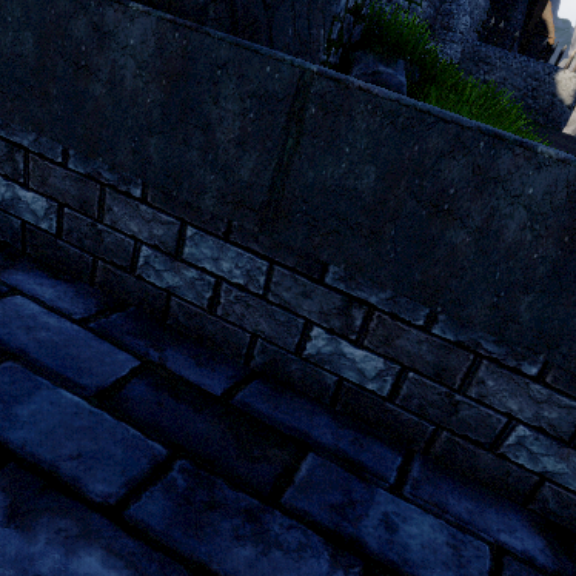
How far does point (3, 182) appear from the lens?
2179mm

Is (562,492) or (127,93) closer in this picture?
(562,492)

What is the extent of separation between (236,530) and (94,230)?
1338mm

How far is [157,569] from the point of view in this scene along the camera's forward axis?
43.1 inches

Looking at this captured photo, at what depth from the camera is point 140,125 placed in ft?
5.93

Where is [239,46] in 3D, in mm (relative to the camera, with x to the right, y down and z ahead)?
(-141, -720, 1586)

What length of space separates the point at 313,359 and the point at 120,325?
2.48ft

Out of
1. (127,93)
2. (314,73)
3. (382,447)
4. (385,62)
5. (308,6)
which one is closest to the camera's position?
(314,73)

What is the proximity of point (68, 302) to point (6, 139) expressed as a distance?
708mm

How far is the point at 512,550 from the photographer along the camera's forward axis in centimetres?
141

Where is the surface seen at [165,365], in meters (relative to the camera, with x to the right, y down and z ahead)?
(-0.44, 0.29, 1.80)

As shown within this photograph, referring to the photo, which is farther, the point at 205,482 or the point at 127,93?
the point at 127,93

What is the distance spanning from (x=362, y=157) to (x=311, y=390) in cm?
84

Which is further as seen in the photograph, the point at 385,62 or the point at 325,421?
the point at 385,62

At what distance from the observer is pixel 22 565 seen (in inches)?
40.2

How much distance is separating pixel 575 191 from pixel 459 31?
87.5ft

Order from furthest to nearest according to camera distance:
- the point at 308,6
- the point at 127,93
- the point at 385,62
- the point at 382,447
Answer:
the point at 385,62
the point at 308,6
the point at 127,93
the point at 382,447

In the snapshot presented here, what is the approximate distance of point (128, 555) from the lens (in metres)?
1.10

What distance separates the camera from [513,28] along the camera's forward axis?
3748 cm

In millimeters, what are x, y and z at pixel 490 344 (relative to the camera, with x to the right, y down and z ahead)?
(634, 180, 1494)

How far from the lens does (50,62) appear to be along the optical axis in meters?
1.90

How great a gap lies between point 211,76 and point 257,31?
30.1 inches

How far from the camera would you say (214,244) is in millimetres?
1823
